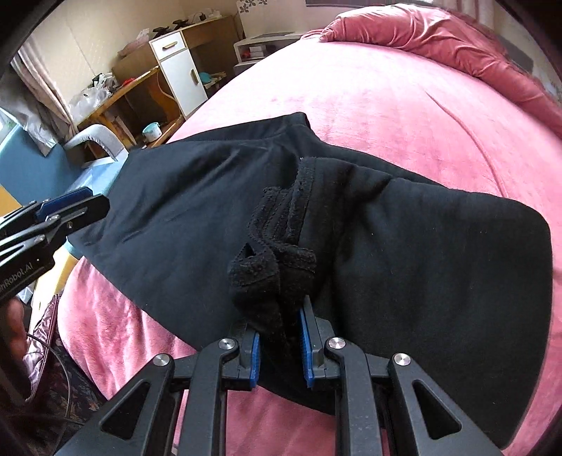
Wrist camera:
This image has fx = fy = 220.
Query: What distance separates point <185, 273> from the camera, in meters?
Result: 0.177
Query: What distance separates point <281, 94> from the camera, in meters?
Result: 0.325
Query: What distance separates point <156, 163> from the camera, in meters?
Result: 0.260
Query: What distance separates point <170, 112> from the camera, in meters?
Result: 1.143
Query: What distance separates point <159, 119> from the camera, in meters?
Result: 1.199
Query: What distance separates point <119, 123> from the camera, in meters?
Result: 0.951
